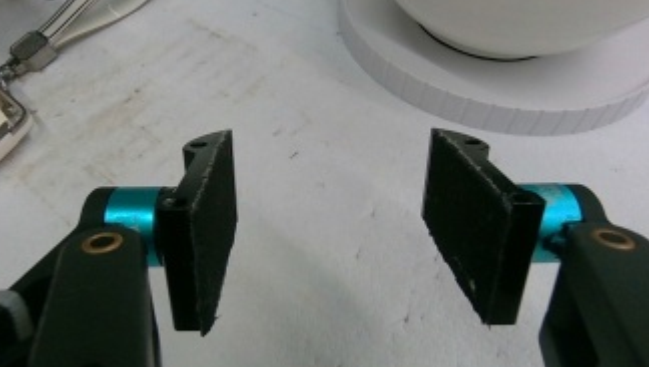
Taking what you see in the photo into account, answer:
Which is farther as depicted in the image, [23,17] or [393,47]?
[23,17]

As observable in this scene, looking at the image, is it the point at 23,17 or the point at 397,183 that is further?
the point at 23,17

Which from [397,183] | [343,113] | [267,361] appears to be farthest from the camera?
[343,113]

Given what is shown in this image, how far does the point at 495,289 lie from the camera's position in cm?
8.7

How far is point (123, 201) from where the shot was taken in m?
0.08

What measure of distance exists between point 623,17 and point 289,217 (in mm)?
144

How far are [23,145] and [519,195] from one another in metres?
0.20

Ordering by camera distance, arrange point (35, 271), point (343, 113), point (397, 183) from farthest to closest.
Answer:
point (343, 113) > point (397, 183) > point (35, 271)

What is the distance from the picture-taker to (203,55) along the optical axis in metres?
0.22

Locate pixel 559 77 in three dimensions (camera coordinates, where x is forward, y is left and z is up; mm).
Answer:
(205, -107, 48)

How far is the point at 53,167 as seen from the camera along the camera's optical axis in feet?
0.58

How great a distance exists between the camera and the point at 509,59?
20.7 cm

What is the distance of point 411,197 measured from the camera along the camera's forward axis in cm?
17.7

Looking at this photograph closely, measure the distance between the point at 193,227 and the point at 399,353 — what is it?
0.302 ft

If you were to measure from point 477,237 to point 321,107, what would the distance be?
0.13 m

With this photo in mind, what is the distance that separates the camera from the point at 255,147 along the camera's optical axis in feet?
0.62

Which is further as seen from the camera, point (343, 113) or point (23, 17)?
point (23, 17)

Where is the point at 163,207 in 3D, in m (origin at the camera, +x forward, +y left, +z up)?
(0.077, 0.029, -0.004)

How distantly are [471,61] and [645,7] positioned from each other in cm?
6.4

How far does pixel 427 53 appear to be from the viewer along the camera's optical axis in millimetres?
210

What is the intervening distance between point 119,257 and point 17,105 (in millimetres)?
163

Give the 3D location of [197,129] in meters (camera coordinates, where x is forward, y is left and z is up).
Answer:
(0.193, 0.057, 0.024)

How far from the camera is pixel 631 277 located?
0.07 metres
